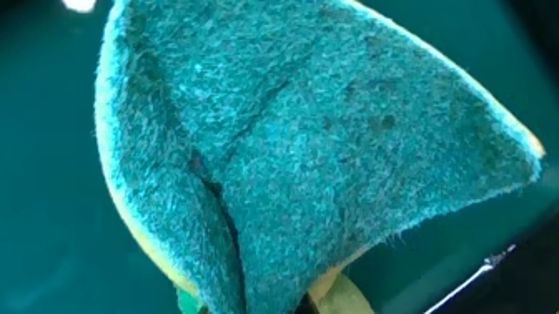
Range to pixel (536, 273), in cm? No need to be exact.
19 centimetres
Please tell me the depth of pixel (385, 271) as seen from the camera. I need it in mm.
201 millimetres
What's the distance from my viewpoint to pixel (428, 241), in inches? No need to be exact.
8 inches
